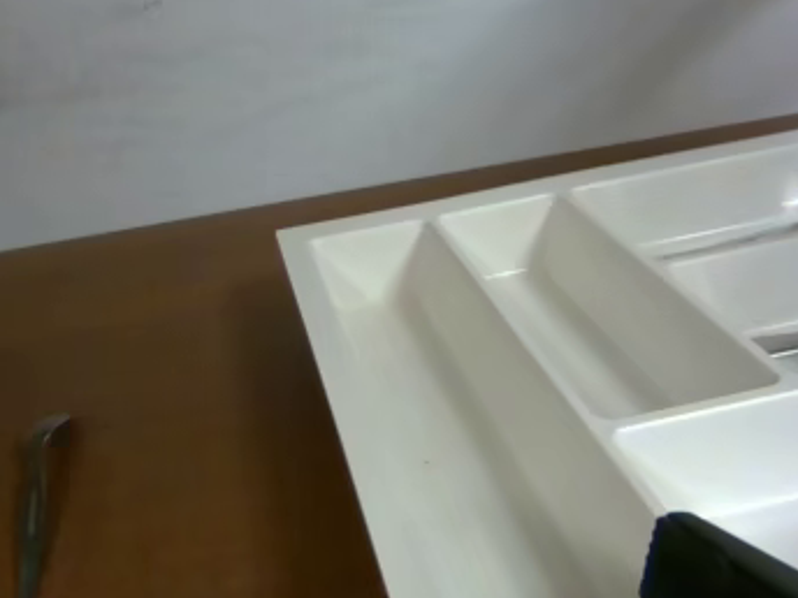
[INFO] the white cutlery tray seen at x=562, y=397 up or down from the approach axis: Down
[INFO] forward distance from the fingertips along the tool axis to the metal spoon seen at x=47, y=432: 25cm
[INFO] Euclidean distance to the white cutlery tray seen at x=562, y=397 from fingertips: 23cm
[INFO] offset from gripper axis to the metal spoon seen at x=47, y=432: Left by 13cm; down by 16cm
